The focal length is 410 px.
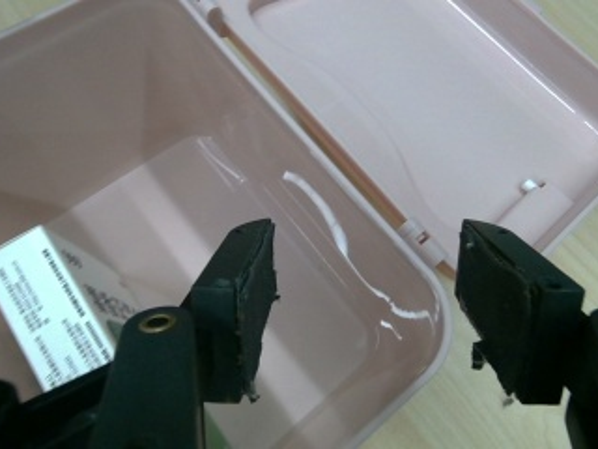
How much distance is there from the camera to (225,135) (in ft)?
0.95

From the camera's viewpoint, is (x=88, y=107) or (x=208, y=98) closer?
(x=88, y=107)

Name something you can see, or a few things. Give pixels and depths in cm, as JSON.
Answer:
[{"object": "label", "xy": [49, 309], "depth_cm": 17.3}]

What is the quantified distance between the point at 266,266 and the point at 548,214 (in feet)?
0.51

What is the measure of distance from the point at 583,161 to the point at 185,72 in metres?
0.23

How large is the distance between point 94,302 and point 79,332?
1.7 centimetres

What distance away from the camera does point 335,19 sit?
23.1 centimetres

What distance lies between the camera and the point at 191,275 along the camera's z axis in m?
0.27

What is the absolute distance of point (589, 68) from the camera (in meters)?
0.21

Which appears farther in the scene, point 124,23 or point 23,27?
point 124,23

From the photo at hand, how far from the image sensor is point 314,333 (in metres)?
0.26

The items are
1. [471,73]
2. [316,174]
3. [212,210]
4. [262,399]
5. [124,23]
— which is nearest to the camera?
[316,174]

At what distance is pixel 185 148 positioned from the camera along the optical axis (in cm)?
30.5

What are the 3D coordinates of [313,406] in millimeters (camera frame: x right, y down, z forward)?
(9, 109, 243)

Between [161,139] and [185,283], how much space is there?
0.336ft

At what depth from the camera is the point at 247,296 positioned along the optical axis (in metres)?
0.08

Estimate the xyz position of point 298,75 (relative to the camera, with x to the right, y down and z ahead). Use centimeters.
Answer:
(0.0, -7.4, 20.1)

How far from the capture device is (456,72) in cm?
22.4
